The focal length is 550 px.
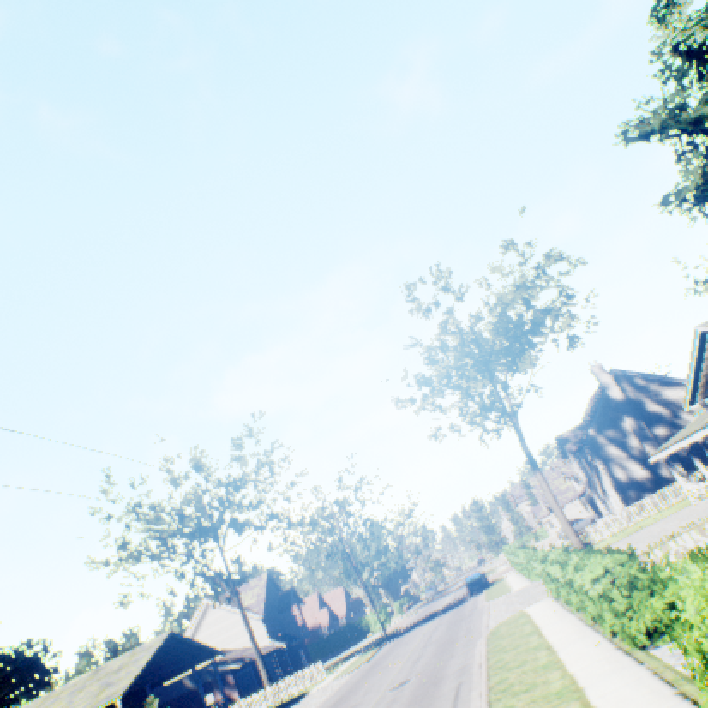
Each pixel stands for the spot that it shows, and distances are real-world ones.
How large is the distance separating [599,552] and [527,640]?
5.09 meters

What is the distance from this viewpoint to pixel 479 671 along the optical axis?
53.5 feet

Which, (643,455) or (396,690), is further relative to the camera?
(643,455)

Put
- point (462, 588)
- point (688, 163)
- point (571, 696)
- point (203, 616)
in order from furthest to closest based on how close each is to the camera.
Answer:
point (462, 588)
point (203, 616)
point (688, 163)
point (571, 696)

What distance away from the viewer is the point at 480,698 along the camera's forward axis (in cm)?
1319

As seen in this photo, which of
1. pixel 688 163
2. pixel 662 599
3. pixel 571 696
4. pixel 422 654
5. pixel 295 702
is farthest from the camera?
pixel 688 163

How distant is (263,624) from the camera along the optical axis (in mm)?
56374

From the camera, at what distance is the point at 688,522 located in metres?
25.6

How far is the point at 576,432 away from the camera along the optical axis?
52735 mm

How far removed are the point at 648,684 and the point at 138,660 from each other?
2876cm

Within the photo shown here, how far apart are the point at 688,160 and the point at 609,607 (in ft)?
172

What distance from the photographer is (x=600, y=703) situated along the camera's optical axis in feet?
28.8

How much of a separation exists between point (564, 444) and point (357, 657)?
88.1 feet

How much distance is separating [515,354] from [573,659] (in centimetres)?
3320

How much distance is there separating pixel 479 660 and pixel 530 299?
27079 mm

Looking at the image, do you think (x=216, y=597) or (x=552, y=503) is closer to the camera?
(x=552, y=503)

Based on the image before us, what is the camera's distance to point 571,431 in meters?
53.4

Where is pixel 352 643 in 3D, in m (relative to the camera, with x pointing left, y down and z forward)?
(0.12, 35.74, 66.21)

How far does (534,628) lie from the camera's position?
18.0 metres

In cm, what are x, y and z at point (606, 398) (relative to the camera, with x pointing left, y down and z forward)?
(-2170, 390, 4678)

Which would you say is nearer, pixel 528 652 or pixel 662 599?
pixel 662 599

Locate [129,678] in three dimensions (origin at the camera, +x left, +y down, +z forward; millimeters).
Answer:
(11328, 16437, 27273)

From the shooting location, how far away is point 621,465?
1762 inches
